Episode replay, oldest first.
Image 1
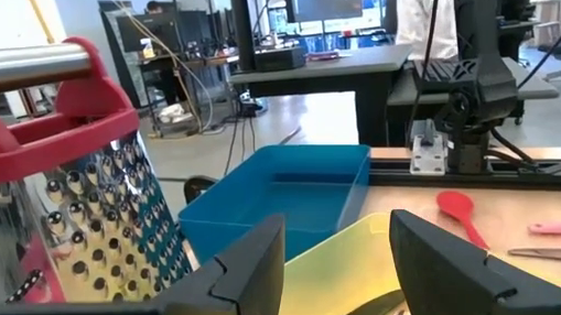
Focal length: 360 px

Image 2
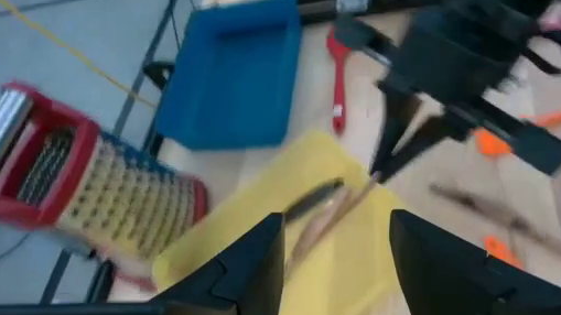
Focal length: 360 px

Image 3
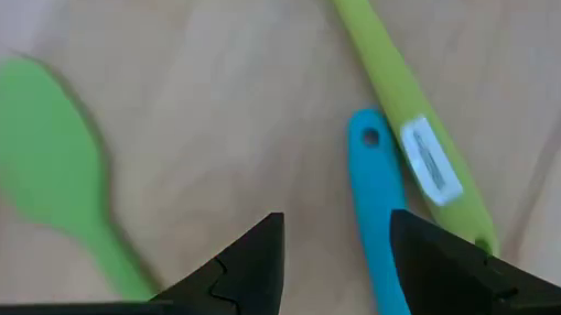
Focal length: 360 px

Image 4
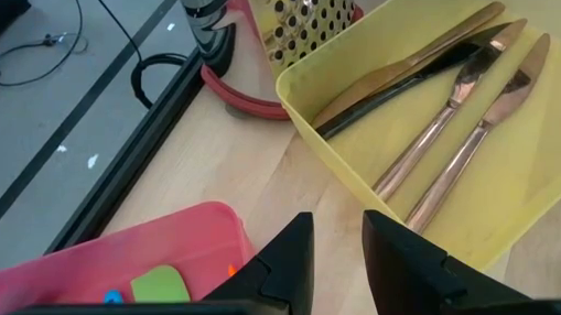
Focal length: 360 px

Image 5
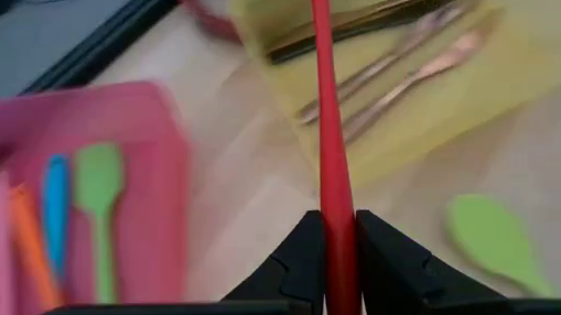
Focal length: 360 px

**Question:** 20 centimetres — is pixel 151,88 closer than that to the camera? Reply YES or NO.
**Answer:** NO

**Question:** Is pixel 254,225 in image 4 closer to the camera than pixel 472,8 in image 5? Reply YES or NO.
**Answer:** YES

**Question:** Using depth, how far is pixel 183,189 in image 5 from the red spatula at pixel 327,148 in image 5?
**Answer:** 21.9 centimetres

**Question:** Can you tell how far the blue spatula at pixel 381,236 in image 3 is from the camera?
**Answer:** 12.1 centimetres

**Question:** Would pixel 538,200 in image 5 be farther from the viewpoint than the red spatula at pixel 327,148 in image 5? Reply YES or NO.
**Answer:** YES

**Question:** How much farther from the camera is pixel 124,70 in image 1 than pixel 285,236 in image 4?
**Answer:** 481.8 centimetres

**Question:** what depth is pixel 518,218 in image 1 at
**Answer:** 42.1 centimetres

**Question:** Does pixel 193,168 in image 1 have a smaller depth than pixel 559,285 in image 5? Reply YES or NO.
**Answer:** NO

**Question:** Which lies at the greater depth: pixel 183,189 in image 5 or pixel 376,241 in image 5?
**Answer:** pixel 183,189 in image 5

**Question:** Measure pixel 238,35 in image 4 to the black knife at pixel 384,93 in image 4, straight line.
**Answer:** 13.7 centimetres

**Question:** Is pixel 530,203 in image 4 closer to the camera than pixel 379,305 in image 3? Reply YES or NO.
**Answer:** NO

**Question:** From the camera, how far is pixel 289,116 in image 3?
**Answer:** 13.0 centimetres

